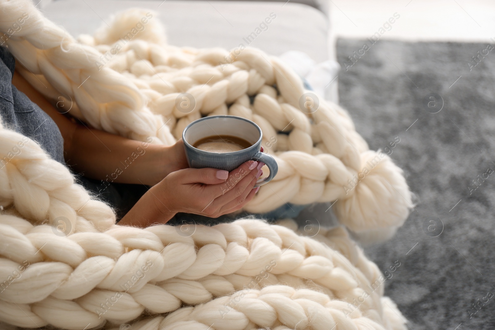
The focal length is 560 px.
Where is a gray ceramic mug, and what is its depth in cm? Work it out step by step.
Position in the image: (226, 157)
Endpoints: (182, 132), (276, 162)
Size in the image = √((276 − 182)² + (162 − 132)²) = 99 px
True size ≈ 11.6 cm
Depth = focal length × true size / size in the image = 560 × 11.6 / 99 = 65.6 cm
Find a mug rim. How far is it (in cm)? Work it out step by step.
Position in the image: (221, 116)
Endpoints: (182, 135), (262, 132)
Size in the image = √((262 − 182)² + (135 − 132)²) = 80 px
True size ≈ 9.1 cm
Depth = focal length × true size / size in the image = 560 × 9.1 / 80 = 63.7 cm
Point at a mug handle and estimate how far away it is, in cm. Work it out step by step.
Position in the image: (268, 164)
Endpoints: (264, 152), (267, 182)
Size in the image = √((267 − 264)² + (182 − 152)²) = 30 px
True size ≈ 3.5 cm
Depth = focal length × true size / size in the image = 560 × 3.5 / 30 = 65.3 cm
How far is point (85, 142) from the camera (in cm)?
77.8
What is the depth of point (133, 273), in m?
0.58
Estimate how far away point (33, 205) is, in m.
0.60
